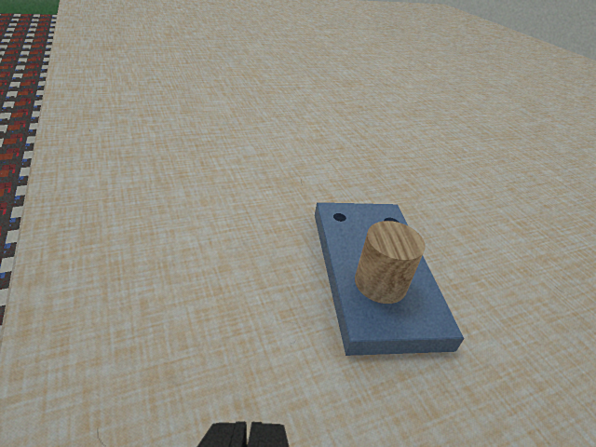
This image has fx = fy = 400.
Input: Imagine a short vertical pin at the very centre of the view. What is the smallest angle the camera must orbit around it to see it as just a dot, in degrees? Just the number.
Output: 51
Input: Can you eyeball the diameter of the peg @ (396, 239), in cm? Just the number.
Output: 2.8
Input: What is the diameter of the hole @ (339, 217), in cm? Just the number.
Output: 0.8
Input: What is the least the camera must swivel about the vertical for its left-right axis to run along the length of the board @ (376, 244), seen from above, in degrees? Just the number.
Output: 84
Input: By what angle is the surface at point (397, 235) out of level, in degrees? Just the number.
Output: 0
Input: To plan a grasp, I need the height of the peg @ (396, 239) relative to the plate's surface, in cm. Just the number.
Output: 3.0
